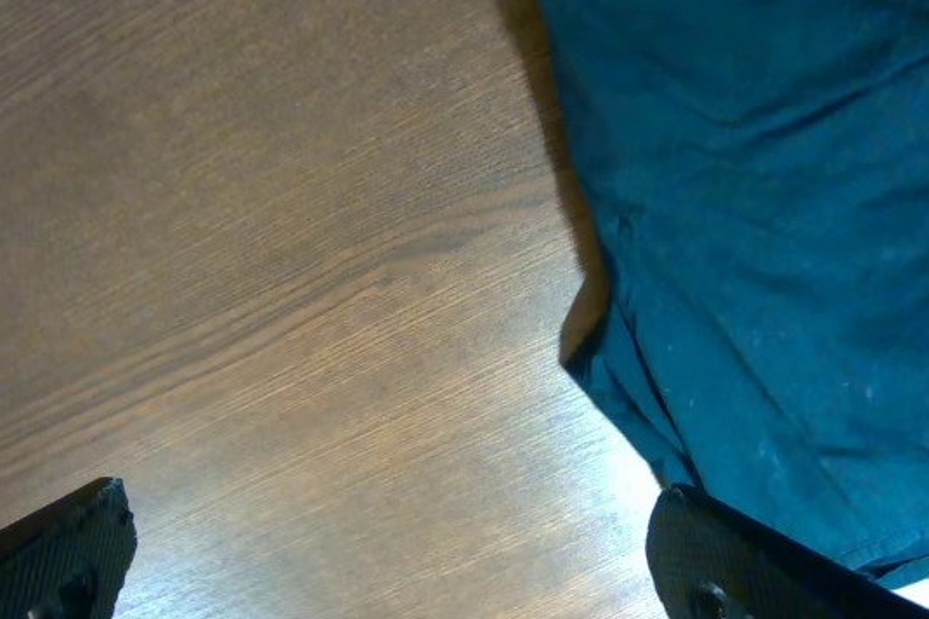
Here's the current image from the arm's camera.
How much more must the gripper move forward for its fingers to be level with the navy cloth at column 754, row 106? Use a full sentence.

The fingertips would draw even with the navy cloth after a forward move of 20.9 cm.

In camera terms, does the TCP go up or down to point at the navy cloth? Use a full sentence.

Judging by the wrist camera, the tool tip reaches alignment with the navy cloth by moving up.

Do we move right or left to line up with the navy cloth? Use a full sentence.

To grasp the navy cloth, the jaws have to slide right.

